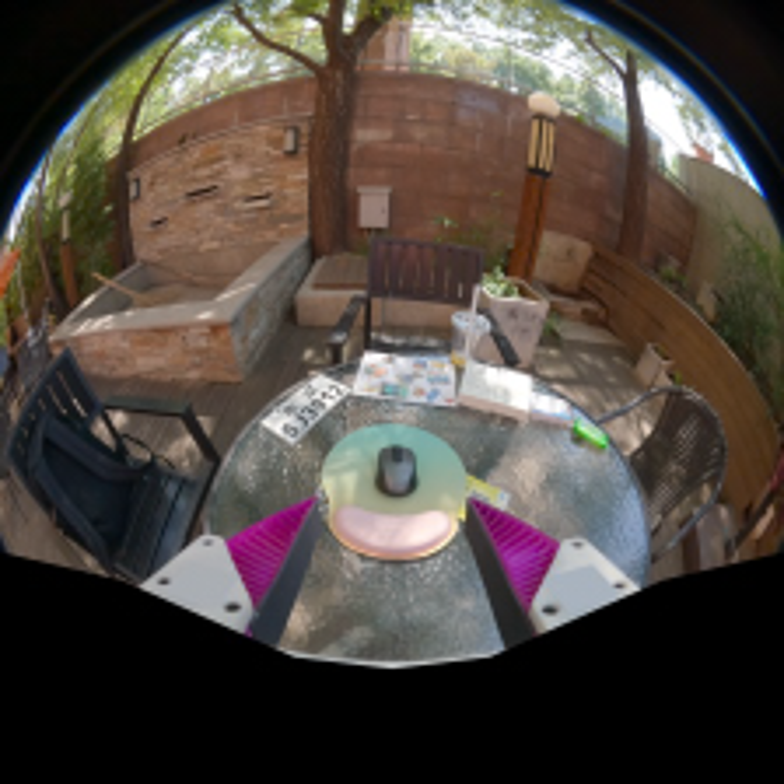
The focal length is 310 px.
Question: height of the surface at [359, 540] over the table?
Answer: 21 mm.

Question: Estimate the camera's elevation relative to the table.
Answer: 411 mm.

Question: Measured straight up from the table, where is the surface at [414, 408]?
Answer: 0 mm.

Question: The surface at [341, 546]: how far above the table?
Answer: 0 mm.

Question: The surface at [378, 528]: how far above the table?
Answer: 23 mm.

